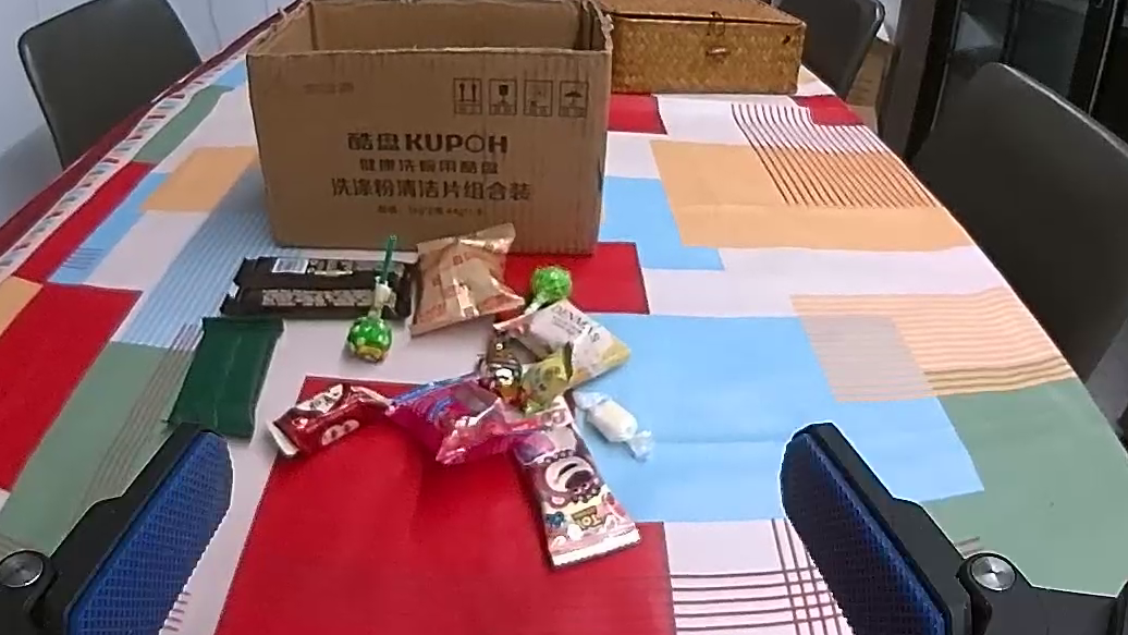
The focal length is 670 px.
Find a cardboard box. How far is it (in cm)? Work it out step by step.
Pixel: (415, 119)
Endpoints: (255, 123), (607, 123)
Apparent size = 607 - 255 = 352 px
Actual size ≈ 22.4 cm
Distance = focal length · actual size / apparent size = 670 · 22.4 / 352 = 42.6 cm
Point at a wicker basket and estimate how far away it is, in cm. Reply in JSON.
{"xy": [674, 39], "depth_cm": 71.7}
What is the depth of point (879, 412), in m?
0.326
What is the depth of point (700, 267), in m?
0.449
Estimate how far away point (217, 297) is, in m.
0.418
